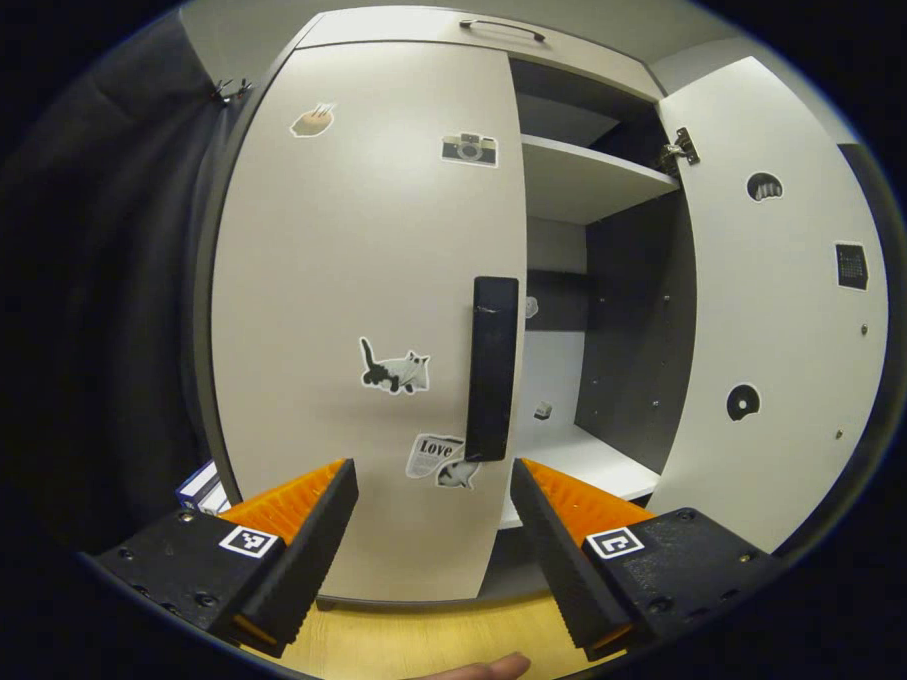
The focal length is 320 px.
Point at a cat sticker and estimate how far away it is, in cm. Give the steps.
Position in the image: (399, 376)
Edge pixels: (363, 361), (428, 380)
Apparent span = √((428 − 363)² + (380 − 361)²) = 68 px
Real span ≈ 5.1 cm
Depth = focal length × real span ÷ apparent span = 320 × 5.1 ÷ 68 = 24.0 cm
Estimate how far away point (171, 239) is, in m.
0.53
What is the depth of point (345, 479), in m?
0.13
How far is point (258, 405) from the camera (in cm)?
22.2
